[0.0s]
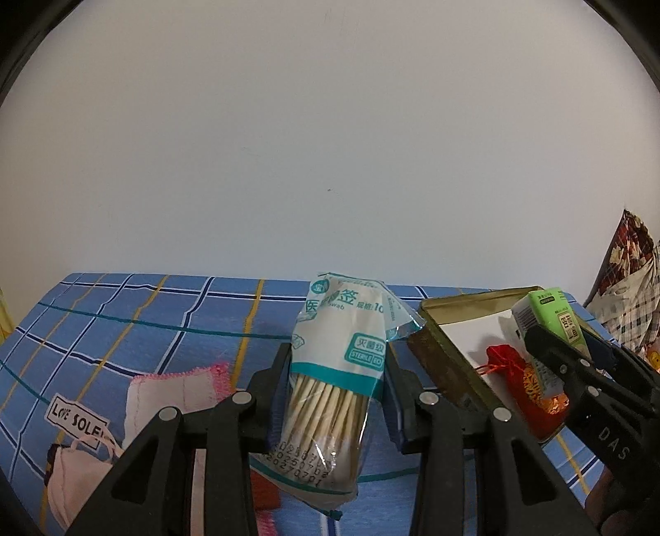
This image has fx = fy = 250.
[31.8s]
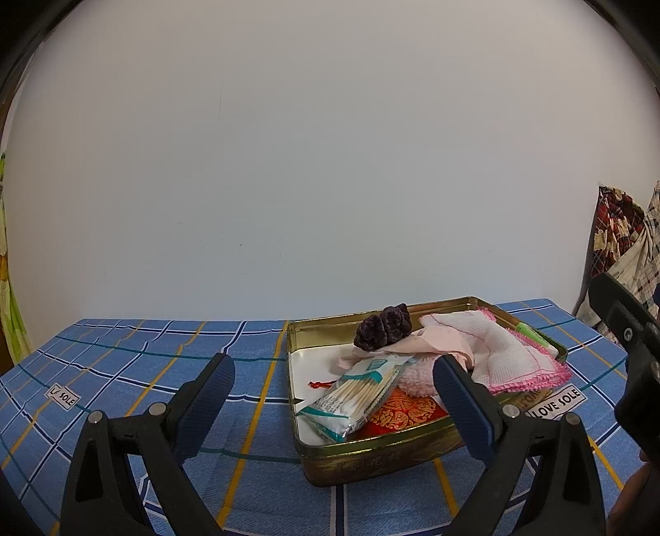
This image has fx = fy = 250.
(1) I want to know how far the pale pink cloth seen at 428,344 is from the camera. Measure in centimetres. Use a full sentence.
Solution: Seen from the camera, the pale pink cloth seen at 428,344 lies at a depth of 20.0 centimetres.
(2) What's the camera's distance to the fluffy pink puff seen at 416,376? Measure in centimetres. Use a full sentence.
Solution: Measured from the camera, the fluffy pink puff seen at 416,376 is 19.4 centimetres away.
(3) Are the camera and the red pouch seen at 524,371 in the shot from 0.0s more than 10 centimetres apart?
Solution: yes
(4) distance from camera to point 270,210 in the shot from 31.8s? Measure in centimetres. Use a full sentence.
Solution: The z-distance from the camera to point 270,210 in the shot from 31.8s is 38.6 centimetres.
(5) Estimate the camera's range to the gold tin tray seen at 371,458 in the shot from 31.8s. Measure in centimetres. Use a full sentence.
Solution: As far as I can tell, the gold tin tray seen at 371,458 in the shot from 31.8s is 13.2 centimetres from the camera.
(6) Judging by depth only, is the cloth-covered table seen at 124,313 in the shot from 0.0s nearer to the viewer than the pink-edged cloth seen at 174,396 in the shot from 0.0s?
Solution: no
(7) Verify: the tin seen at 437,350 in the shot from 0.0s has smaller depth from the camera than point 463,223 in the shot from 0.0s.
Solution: yes
